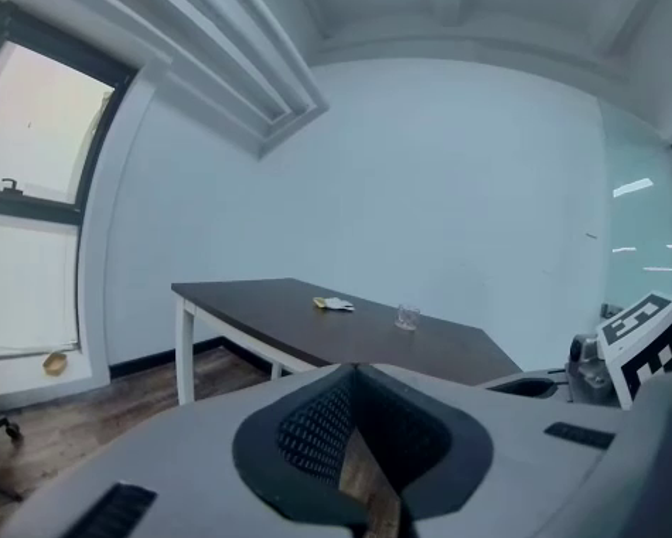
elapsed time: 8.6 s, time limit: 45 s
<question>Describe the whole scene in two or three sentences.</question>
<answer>A dark-topped table with white legs stands against a plain pale wall, with a clear cup and a small white and yellow item on it. A dark-framed window is on the left, above a wood-look floor, and a glass panel is on the right. Grey and black parts of the camera's own device fill the foreground, with a black-and-white marker at the right.</answer>
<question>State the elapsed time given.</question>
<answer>The elapsed time is 8.6 s.</answer>
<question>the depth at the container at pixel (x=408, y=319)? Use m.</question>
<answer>0.883 m</answer>
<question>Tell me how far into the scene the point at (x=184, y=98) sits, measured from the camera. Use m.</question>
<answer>1.066 m</answer>
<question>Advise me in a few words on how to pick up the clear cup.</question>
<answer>Grip it gently by the sides.</answer>
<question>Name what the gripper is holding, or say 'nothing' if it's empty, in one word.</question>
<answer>Nothing</answer>
